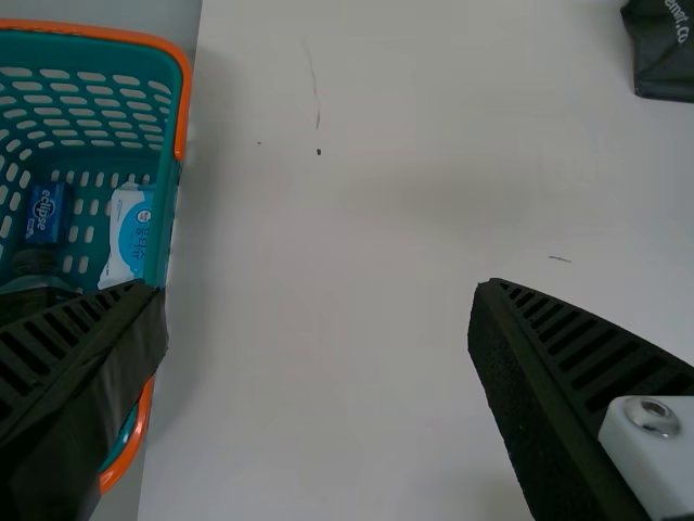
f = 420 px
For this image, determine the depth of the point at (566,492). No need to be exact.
Around 7 centimetres.
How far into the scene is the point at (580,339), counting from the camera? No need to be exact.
Around 8 centimetres.
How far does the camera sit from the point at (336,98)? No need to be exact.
Around 43 centimetres.
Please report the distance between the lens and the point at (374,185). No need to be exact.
Around 41 centimetres.
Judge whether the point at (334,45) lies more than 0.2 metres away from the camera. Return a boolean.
True
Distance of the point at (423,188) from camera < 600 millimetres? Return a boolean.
True
